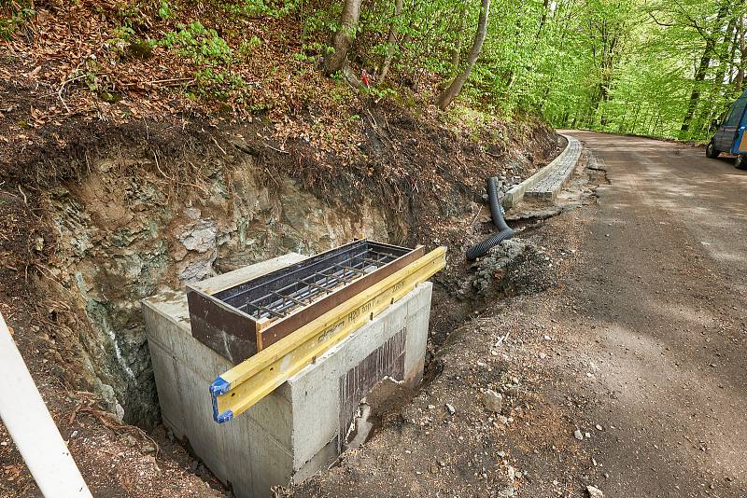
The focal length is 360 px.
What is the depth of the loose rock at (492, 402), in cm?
348.6
